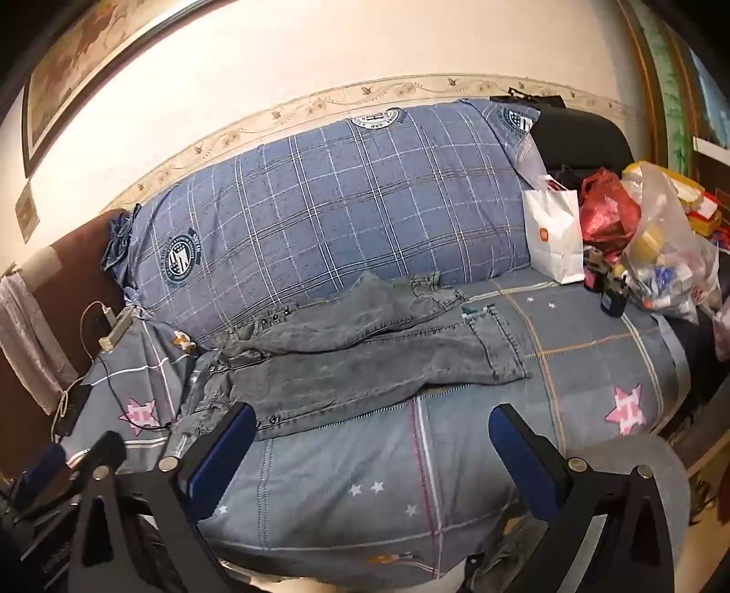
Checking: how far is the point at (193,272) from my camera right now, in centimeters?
63.9 cm.

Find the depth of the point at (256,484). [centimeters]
34.0 cm.

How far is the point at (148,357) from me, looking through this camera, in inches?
22.0 in.

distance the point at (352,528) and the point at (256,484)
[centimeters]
15.9 cm.

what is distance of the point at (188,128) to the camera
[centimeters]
66.1 cm.

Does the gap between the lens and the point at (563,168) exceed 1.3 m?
Nope.

